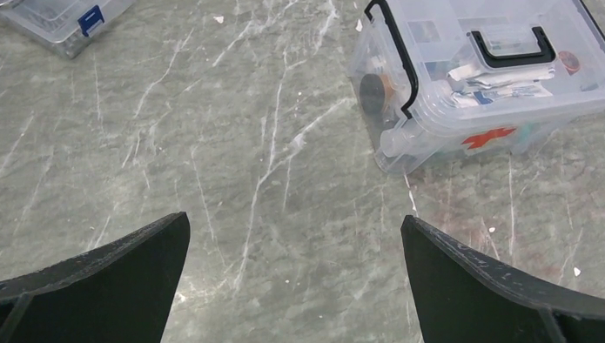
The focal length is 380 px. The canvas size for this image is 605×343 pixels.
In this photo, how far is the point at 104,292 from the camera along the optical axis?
89mm

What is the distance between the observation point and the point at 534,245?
41.0 centimetres

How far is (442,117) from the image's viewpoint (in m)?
0.302

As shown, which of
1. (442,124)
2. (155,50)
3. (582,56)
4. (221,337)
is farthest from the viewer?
(155,50)

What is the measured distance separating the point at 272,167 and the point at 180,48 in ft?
0.579

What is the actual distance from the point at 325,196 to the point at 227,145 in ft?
0.375

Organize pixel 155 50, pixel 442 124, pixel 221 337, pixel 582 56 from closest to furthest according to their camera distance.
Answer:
pixel 442 124
pixel 221 337
pixel 582 56
pixel 155 50

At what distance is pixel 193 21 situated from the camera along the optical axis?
17.65 inches

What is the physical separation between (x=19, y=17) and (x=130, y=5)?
113 mm

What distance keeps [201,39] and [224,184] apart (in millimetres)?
182

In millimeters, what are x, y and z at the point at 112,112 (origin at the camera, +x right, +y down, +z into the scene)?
(-194, -60, 387)

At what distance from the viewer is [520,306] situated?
0.065 m

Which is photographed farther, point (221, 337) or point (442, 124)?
point (221, 337)

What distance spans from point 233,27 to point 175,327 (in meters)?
0.336

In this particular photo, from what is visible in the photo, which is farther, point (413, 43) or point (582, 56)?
point (582, 56)

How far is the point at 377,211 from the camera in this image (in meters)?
0.394

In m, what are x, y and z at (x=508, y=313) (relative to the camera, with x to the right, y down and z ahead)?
(0.039, 0.027, 0.069)

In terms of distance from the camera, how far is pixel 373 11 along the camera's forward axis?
0.342 m

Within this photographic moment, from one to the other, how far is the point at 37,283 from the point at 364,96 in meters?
0.387

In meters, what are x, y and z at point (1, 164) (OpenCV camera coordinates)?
(-0.278, -0.007, 0.349)

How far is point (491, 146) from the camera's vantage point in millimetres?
429

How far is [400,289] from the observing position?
1.202ft

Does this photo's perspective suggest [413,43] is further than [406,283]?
No
